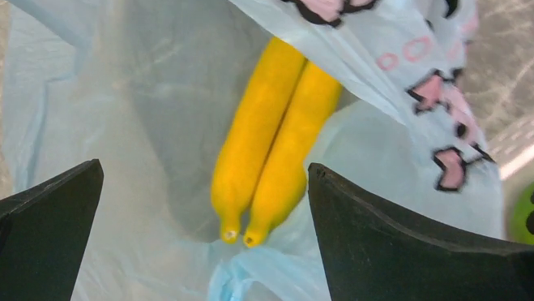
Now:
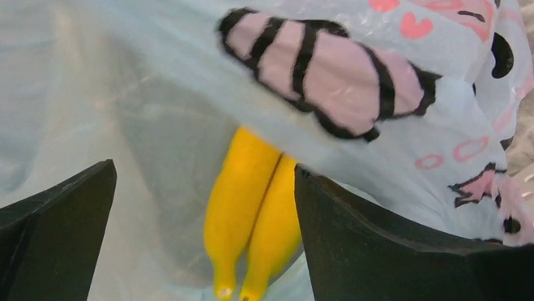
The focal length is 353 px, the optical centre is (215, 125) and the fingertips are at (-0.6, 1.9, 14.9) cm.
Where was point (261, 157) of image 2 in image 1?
[263, 123]
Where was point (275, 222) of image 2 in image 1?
[277, 180]
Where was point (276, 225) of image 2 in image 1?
[278, 182]
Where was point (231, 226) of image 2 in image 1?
[236, 185]
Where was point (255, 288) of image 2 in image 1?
[258, 230]
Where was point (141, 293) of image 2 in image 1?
[152, 253]
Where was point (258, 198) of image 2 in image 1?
[261, 160]
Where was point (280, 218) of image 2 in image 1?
[282, 176]
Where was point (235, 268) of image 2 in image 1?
[239, 217]
